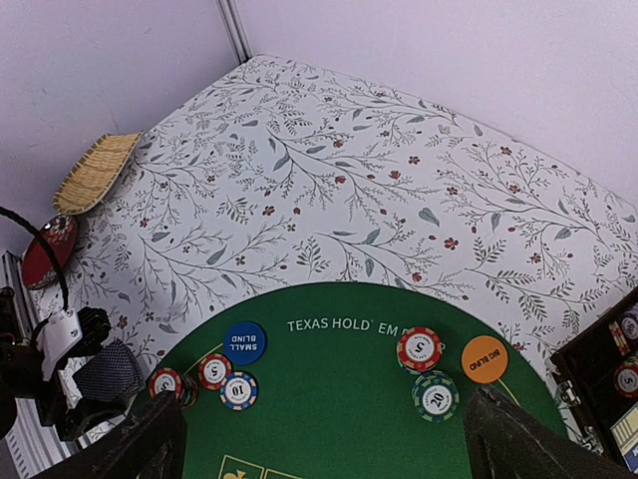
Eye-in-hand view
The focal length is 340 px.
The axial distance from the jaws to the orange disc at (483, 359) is 15.1 cm.
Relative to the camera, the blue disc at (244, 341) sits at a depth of 34.4 cm.
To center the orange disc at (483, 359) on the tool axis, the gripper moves 15.9 cm right and 14.5 cm down.
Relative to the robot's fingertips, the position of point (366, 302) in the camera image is higher.
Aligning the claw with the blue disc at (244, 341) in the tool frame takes 8.1 cm left and 15.9 cm down.
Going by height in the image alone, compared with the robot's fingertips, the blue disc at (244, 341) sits higher.
